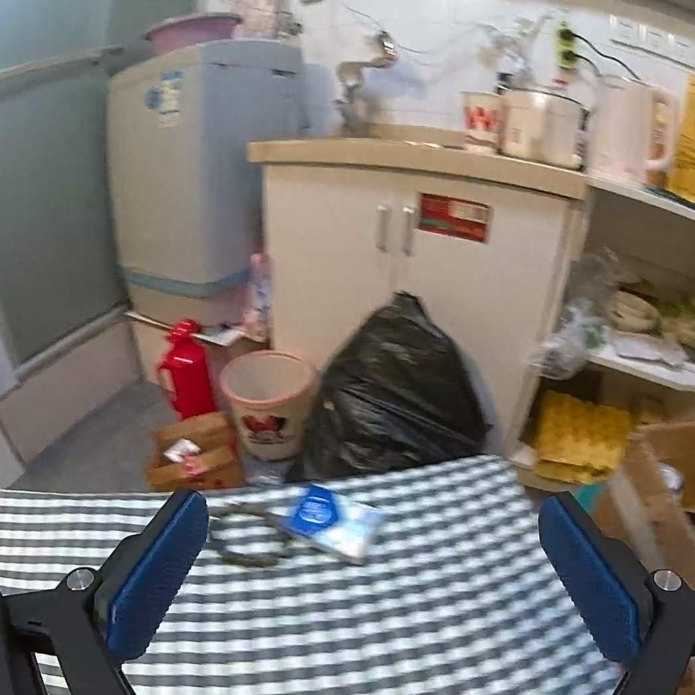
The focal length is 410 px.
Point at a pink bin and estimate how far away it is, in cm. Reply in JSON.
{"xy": [269, 404], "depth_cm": 95.9}
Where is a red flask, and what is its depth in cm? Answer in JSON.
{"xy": [186, 368], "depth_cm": 97.3}
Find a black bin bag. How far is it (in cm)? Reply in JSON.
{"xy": [396, 388], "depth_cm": 84.0}
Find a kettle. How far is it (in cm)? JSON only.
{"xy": [632, 135], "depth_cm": 58.8}
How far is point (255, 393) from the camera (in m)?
1.074
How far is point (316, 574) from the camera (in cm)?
31.4
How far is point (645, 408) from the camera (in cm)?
106.0
